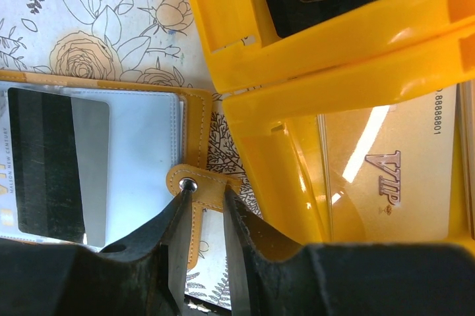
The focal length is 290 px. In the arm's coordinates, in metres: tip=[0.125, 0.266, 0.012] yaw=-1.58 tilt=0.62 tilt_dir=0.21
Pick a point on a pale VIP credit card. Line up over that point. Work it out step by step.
Pale VIP credit card: pixel (389, 141)
Going straight down, the gripper lands at: (207, 195)
Offset right in the picture ≈ 0.086 m
Offset up in the picture ≈ 0.030 m
Picture right, in the arm's axes = (cos(yaw), sin(yaw)) = (cos(-1.58), sin(-1.58)) = (-0.009, -1.000)
Picture up, in the arm's axes = (-sin(yaw), cos(yaw)) = (1.000, -0.009)
Move = offset right × picture right + offset up × picture up = 0.086 × (-0.009, -1.000) + 0.030 × (1.000, -0.009) = (0.029, -0.086) m
Goal = tip + move = (0.125, 0.266) + (0.029, -0.086) = (0.154, 0.180) m
Length of the move = √(0.029² + (-0.086)²) = 0.091 m
Already lined up (within 0.02 m)? 0.091 ≥ 0.02, so no
